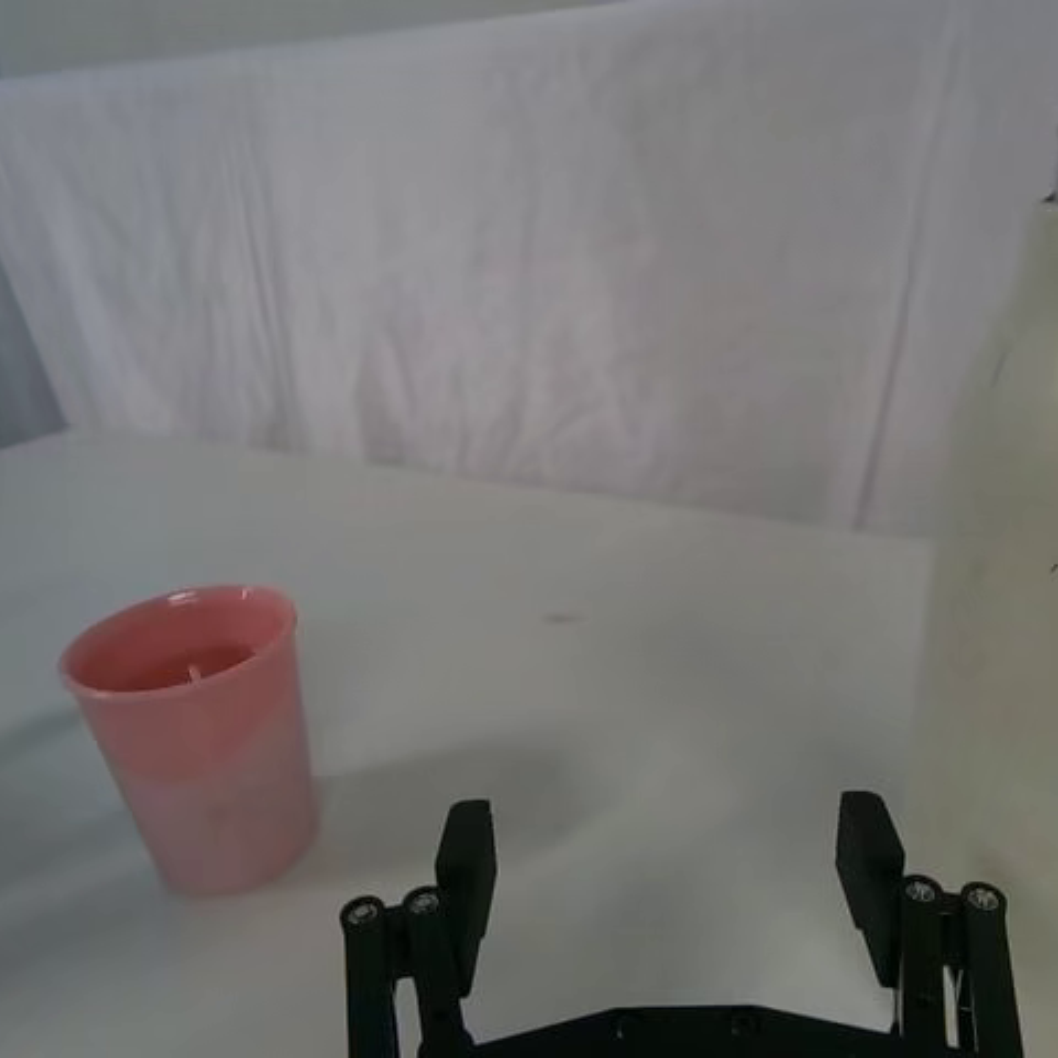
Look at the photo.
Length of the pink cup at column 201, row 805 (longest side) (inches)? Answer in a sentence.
The estimated length of the pink cup at column 201, row 805 is 3.9 in.
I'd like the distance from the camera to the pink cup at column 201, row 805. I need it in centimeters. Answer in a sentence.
The pink cup at column 201, row 805 sits 26.1 cm from the camera.
